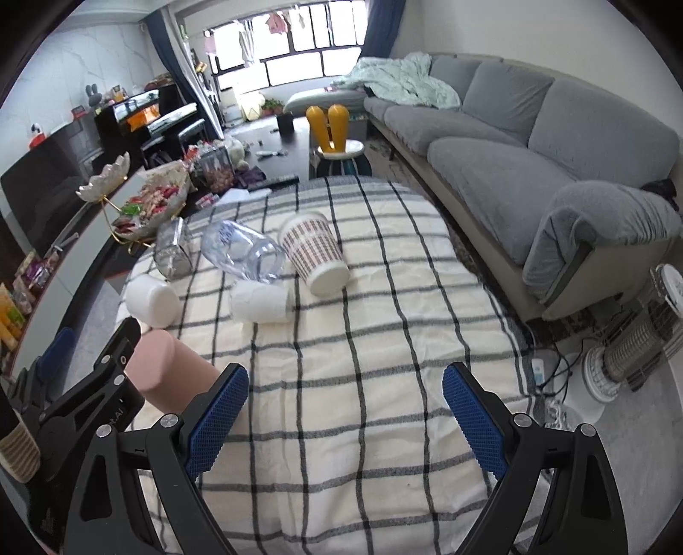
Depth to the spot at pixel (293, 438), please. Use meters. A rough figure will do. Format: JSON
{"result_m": 0.22}
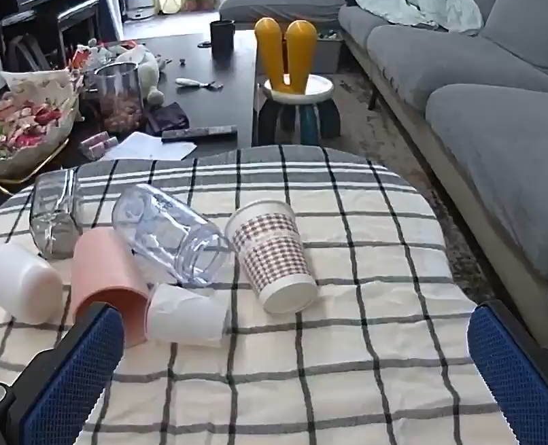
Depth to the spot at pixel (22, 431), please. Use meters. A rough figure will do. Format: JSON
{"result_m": 0.06}
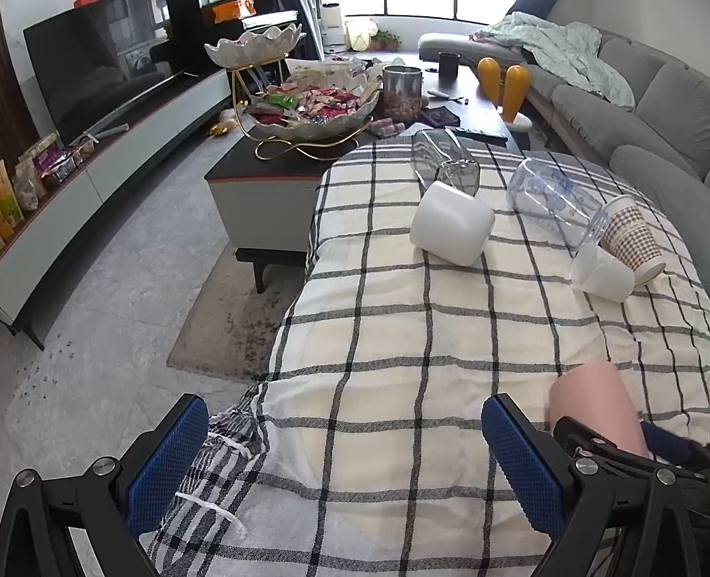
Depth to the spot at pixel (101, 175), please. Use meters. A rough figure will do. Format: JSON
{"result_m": 1.06}
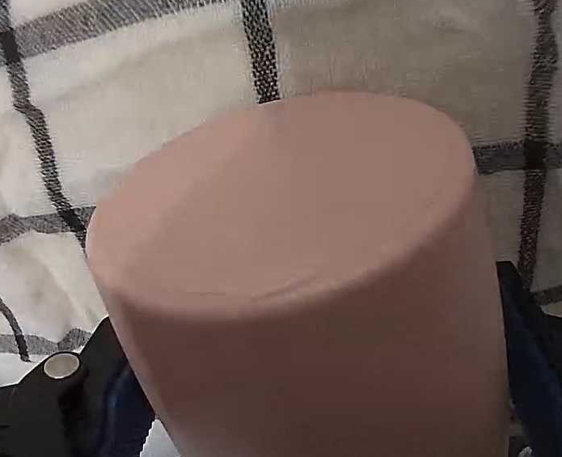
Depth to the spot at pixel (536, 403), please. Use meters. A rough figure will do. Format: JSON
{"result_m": 0.07}
